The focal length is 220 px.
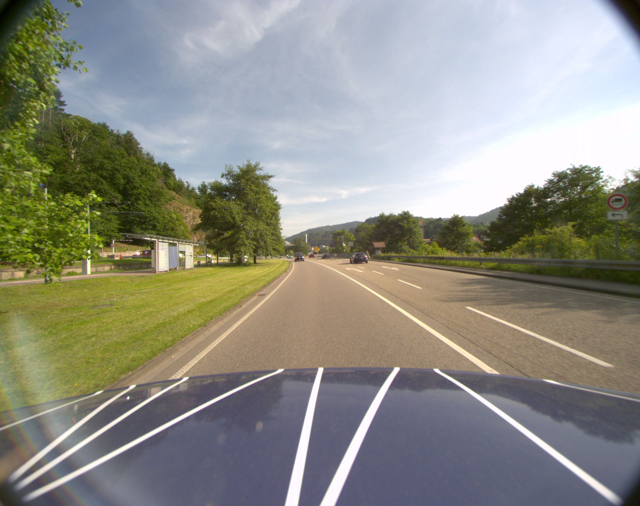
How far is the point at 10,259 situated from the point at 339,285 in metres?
10.2

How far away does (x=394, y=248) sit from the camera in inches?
1930

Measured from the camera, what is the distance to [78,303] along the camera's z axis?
8.81m

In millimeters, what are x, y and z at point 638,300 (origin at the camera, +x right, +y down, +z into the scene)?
(8155, 1141, 5785)

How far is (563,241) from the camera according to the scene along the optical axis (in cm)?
1414

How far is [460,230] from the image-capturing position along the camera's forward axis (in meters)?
38.8

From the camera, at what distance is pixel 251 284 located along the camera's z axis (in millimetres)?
12081

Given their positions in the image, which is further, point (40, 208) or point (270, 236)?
point (270, 236)

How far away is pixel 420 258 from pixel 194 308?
70.4 ft

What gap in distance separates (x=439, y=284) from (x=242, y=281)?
1115 cm

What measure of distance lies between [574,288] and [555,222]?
28.8 metres

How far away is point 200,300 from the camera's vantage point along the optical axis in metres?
8.58

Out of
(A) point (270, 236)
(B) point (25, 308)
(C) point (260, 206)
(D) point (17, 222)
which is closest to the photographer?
(D) point (17, 222)

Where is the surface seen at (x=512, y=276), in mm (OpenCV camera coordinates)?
(9324, 1004, 10929)

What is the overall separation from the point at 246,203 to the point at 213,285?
18044 millimetres

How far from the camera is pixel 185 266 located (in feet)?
71.2

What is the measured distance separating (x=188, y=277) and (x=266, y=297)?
1174cm

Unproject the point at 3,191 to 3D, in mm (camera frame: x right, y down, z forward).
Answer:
(-5742, -1161, 4056)

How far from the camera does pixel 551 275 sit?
9.61 meters

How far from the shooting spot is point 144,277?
15.1 m

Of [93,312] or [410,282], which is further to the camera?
[410,282]

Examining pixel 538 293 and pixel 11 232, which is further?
pixel 538 293

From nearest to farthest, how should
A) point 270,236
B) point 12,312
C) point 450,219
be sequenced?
point 12,312, point 270,236, point 450,219
